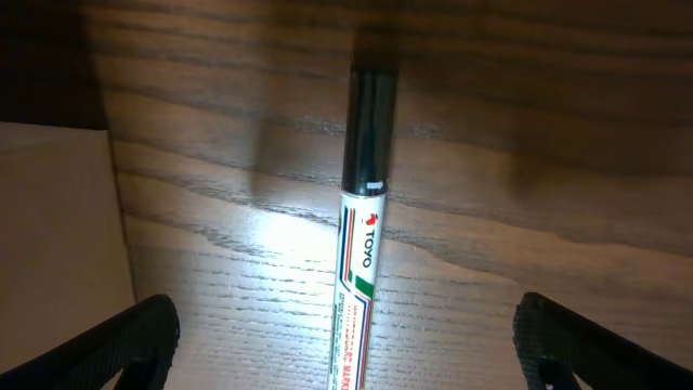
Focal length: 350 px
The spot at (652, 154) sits four inches from the camera.
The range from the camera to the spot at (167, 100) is five inches.
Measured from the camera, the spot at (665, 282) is five inches away.
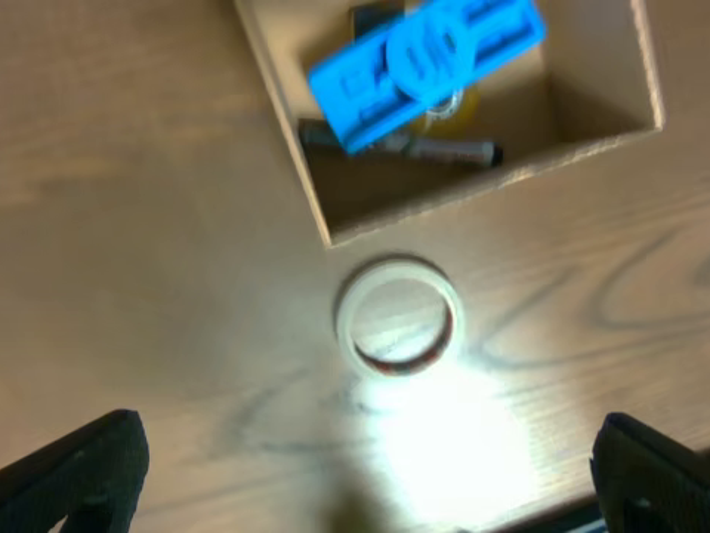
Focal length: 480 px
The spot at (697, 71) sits fourteen inches from the camera.
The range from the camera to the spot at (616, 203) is fourteen inches.
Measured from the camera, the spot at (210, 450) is fourteen inches away.
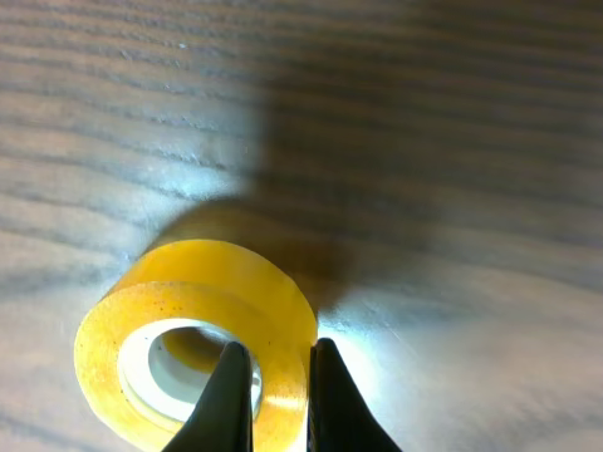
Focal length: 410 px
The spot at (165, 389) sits four inches from the camera.
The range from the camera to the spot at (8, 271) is four inches.
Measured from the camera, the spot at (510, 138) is four inches away.
